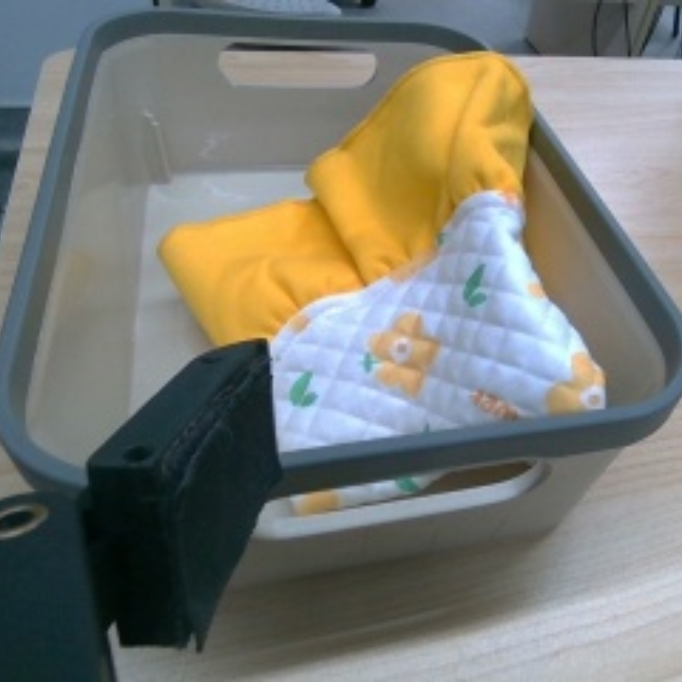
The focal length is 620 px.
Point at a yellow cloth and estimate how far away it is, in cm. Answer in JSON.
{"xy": [436, 149], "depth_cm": 24.0}
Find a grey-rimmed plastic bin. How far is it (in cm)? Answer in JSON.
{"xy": [188, 143], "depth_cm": 33.9}
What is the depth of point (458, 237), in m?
0.226
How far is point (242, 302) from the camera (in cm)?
24.1
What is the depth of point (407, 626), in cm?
20.9
